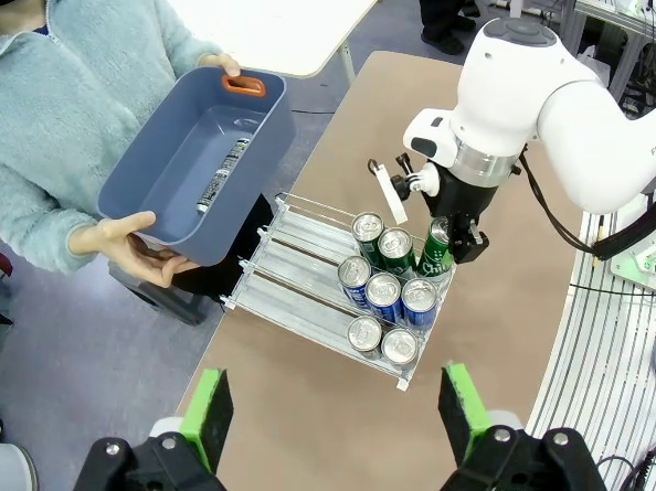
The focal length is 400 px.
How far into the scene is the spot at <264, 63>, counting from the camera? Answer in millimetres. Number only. 1058
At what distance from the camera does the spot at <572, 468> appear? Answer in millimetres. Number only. 74
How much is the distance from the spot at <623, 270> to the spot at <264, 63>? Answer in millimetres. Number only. 1089
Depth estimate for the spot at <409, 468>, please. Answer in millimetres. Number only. 578
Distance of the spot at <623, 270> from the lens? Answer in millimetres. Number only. 730
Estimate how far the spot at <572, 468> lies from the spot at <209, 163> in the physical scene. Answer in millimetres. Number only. 638
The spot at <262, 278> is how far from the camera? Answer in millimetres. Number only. 768
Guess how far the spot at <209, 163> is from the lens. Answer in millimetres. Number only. 626
